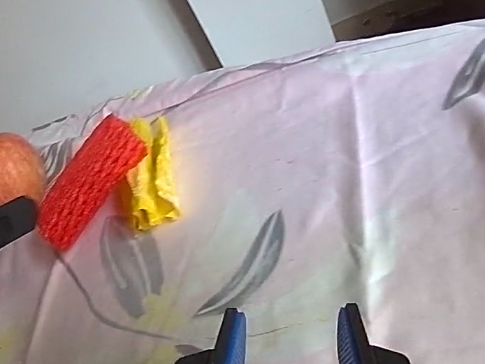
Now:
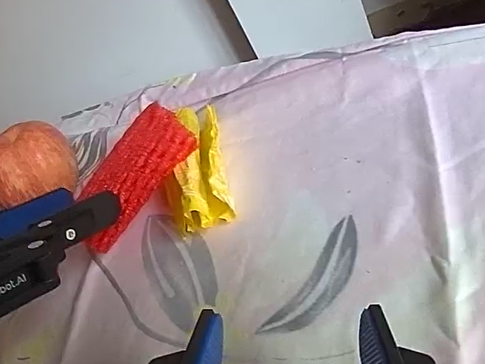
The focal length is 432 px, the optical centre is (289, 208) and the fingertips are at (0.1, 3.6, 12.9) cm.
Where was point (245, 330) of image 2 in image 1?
[185, 315]
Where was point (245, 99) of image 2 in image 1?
[194, 109]
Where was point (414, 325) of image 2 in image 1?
[330, 306]
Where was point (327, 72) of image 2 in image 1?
[267, 81]
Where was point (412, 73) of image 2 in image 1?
[344, 79]
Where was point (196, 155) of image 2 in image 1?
[147, 160]
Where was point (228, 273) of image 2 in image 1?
[172, 265]
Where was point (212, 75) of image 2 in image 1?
[167, 87]
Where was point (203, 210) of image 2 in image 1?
[151, 209]
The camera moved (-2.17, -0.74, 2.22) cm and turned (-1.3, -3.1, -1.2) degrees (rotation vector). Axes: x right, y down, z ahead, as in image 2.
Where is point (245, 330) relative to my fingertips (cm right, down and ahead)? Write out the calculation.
Same point in image 1: (185, 315)
Lens distortion: too large to triangulate
Estimated depth ≈ 18.3 cm
Right of the camera = (x - centre x) · depth / focal length = (245 - 289) · 18.3 / 432 = -1.9 cm
Down from the camera = (y - centre y) · depth / focal length = (330 - 208) · 18.3 / 432 = 5.2 cm
From the fingertips = (right, down, depth) - fingertips = (-1.9, 5.2, 18.3) - (0.1, 3.6, 12.9) = (-2.0, 1.6, 5.4) cm
Is that point where the fingertips would close? no
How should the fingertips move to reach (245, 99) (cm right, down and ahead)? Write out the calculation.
Same point in image 1: (194, 109)
Lens distortion: too large to triangulate
Estimated depth ≈ 28.2 cm
Right of the camera ≈ -3.0 cm
Down from the camera ≈ -7.3 cm
From the fingertips = (right, down, depth) - fingertips = (-3.0, -7.3, 28.2) - (0.1, 3.6, 12.9) = (-3.1, -10.9, 15.3) cm
Is that point where the fingertips would close? no
